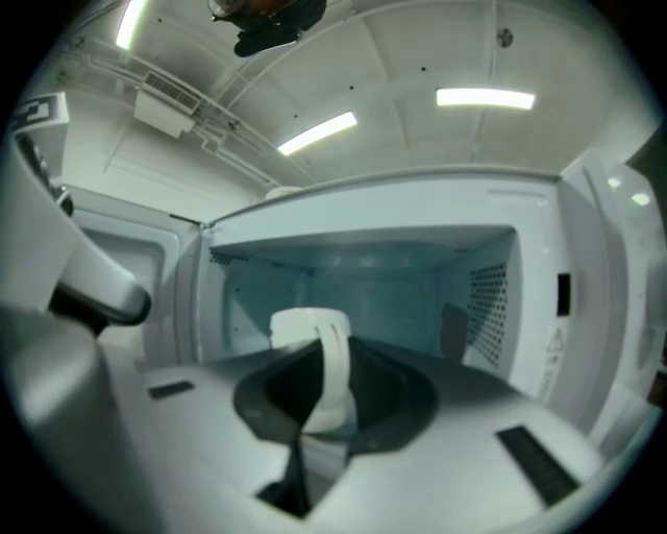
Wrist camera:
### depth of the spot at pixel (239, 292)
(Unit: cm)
About 22.0 centimetres.

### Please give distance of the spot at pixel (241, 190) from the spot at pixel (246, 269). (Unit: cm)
About 347.4 centimetres.

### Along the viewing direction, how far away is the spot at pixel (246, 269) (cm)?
About 22.4 centimetres.

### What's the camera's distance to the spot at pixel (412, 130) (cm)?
About 226.8 centimetres.

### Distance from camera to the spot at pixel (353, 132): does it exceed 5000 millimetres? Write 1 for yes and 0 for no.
0

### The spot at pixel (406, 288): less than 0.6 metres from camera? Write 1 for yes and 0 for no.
1

